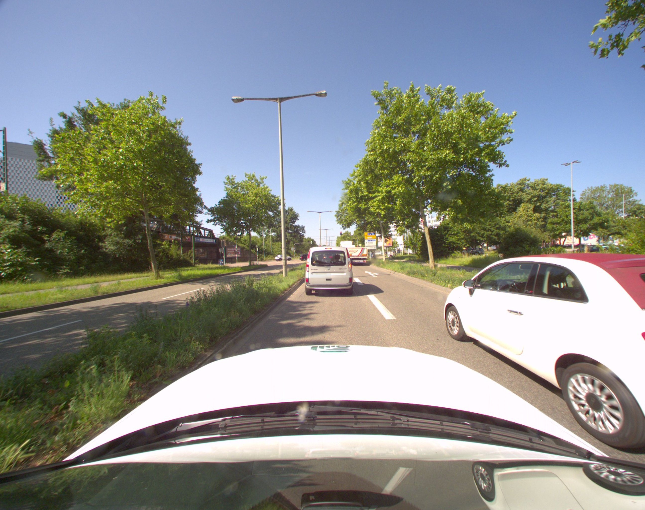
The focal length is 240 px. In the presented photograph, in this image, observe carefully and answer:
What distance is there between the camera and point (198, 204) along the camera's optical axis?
17636 millimetres

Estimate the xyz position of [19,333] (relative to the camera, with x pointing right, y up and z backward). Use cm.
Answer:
(-689, -175, -540)

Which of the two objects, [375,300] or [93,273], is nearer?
[375,300]

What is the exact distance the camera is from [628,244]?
1109cm

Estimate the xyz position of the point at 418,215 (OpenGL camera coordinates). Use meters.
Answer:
(7.18, 2.96, -18.83)

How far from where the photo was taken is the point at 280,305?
7.23 m

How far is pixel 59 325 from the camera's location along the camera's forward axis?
19.4ft

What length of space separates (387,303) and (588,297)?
17.0 feet

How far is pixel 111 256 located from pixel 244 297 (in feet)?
87.2

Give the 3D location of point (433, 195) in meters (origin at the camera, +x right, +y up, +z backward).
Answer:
(6.05, 3.27, -13.74)

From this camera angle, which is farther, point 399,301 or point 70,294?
point 70,294

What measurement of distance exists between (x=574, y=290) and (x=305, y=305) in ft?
19.7

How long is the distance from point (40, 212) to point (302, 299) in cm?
2862

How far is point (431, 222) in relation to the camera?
51.2 meters

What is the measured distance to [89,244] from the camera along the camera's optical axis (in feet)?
81.6

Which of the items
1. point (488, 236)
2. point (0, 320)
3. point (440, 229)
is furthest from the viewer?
point (488, 236)

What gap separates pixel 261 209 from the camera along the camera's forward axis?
30.4 meters

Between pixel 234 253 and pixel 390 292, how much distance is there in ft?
204

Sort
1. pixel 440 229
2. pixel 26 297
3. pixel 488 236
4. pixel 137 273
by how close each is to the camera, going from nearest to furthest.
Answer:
pixel 26 297 → pixel 137 273 → pixel 440 229 → pixel 488 236

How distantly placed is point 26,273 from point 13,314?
48.8ft

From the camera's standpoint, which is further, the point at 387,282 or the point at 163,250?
the point at 163,250

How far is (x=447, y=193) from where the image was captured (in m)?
13.3

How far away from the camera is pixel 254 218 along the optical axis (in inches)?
1291
